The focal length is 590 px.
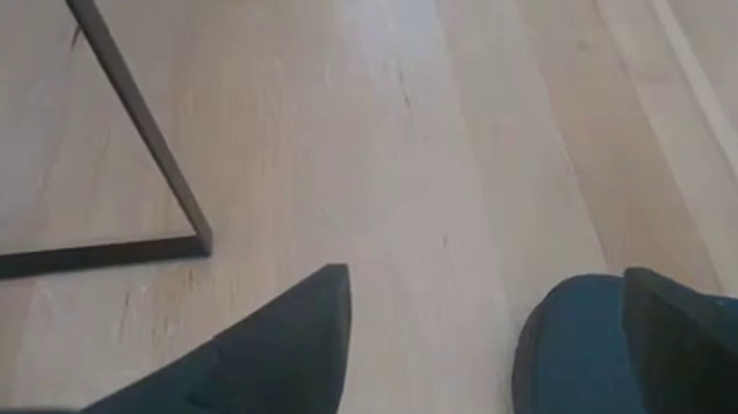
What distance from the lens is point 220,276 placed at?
0.818 ft

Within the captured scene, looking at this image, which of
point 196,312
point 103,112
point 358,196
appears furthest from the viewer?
point 103,112

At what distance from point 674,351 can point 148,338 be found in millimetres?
201

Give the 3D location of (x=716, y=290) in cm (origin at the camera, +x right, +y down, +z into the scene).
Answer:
(14.8, 3.6, 24.0)

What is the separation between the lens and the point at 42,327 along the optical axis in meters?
0.239

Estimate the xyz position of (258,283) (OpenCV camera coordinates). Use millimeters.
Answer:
(-44, 31, 247)

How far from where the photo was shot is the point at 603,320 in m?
0.206

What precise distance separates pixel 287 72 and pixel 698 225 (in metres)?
0.213

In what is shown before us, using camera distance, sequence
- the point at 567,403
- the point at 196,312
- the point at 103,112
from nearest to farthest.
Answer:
the point at 567,403 → the point at 196,312 → the point at 103,112

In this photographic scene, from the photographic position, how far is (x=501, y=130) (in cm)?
28.9

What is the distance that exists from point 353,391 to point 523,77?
7.22 inches

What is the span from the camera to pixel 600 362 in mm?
200

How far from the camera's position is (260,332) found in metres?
0.080

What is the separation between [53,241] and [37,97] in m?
0.086

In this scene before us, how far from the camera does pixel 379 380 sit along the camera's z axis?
22.4 centimetres

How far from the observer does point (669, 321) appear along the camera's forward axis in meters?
0.086

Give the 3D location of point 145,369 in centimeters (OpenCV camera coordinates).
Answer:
(-8.2, 6.0, 22.9)

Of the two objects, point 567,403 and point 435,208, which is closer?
point 567,403

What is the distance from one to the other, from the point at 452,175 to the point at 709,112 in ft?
0.475

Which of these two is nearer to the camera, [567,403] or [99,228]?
[567,403]

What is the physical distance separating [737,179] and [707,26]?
0.112 metres

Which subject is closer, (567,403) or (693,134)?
(567,403)

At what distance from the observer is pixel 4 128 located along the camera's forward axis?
11.55 inches
